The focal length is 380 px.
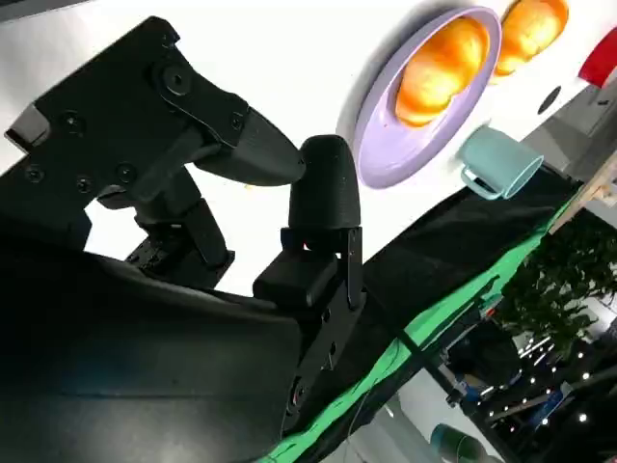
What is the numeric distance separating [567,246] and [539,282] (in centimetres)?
45.4

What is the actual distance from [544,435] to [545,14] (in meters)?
5.649

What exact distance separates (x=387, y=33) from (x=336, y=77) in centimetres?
5.4

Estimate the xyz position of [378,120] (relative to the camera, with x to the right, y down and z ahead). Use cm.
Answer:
(6.6, -11.0, 36.1)

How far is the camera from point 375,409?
1.324 m

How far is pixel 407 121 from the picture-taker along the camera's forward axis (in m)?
0.361

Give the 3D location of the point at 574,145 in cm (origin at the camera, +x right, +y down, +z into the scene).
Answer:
(132.1, -45.0, 186.4)

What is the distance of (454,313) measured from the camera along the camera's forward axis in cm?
115.6

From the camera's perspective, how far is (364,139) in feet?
1.184

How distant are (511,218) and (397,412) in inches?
38.33

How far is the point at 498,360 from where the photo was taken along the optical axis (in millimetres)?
2807

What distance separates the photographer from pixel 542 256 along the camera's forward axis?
3.965 meters

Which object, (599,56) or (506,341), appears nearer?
(599,56)

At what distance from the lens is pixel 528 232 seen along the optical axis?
40.84 inches

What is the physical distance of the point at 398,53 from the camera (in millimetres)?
300

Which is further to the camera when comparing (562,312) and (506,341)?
(562,312)

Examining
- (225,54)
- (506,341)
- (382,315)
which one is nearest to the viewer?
(225,54)

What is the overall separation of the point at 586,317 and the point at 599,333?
421 mm

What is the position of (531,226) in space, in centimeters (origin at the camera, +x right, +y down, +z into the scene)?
(61.9, -2.5, 104.3)

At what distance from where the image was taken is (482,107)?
20.26 inches

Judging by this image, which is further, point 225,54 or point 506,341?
point 506,341

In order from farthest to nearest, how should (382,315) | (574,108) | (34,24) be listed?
(574,108)
(382,315)
(34,24)

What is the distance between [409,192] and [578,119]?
1807mm
